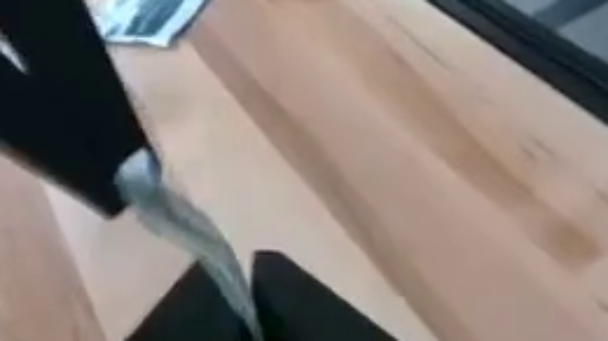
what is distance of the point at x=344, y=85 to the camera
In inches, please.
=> 12.4 inches
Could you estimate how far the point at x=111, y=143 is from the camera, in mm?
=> 91 millimeters
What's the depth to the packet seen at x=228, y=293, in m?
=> 0.090 meters
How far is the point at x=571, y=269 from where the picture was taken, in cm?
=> 24.0 centimeters
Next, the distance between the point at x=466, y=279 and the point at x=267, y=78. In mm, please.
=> 130 millimeters
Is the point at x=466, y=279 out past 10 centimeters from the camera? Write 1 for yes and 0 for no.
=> 1
